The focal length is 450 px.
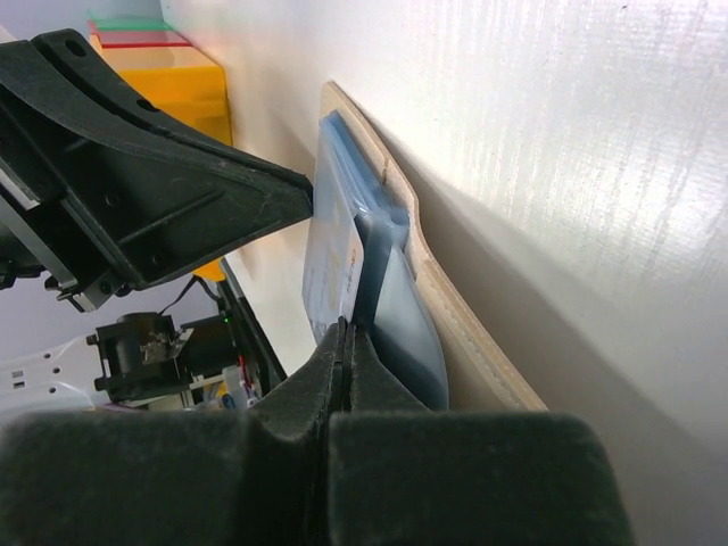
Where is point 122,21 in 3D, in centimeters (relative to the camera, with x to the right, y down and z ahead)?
(-27.9, -29.0, 50.3)

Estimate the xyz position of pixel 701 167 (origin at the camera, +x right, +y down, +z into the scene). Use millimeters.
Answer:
(49, -16, 64)

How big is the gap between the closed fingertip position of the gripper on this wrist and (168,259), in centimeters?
9.7

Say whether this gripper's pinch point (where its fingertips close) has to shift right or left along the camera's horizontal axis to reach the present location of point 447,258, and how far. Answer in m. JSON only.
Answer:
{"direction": "right", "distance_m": 0.029}

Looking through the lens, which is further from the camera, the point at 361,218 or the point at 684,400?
the point at 361,218

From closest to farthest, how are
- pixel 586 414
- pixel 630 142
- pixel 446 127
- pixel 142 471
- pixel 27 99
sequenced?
pixel 142 471 → pixel 630 142 → pixel 586 414 → pixel 446 127 → pixel 27 99

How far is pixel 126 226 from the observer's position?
0.183 m

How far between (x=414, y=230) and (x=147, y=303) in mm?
750

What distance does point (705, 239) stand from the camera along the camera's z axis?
66 millimetres

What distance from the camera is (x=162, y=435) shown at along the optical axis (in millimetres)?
33

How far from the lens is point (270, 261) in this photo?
0.326 metres

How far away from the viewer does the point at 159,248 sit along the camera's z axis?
193 mm

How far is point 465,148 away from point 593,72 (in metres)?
0.037

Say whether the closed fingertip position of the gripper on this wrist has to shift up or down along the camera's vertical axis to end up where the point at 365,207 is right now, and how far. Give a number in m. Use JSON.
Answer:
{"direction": "up", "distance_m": 0.039}

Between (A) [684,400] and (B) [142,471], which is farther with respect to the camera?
(A) [684,400]

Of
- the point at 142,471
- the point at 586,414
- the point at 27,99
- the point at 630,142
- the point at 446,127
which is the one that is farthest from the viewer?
the point at 27,99

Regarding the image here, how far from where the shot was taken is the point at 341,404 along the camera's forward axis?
85 mm

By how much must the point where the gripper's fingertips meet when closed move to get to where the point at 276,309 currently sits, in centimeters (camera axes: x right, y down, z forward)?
(-6.2, 0.7, 19.0)

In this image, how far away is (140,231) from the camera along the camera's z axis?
185mm

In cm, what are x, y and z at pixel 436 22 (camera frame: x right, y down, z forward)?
(1.7, -6.2, 10.8)

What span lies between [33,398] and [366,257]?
1.432 ft

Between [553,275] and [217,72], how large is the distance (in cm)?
29.9

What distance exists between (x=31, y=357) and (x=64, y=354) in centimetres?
2.8

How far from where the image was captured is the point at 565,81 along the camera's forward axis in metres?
0.080

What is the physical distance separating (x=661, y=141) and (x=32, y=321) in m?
0.853

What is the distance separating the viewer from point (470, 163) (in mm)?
109

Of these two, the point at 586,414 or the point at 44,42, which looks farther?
the point at 44,42
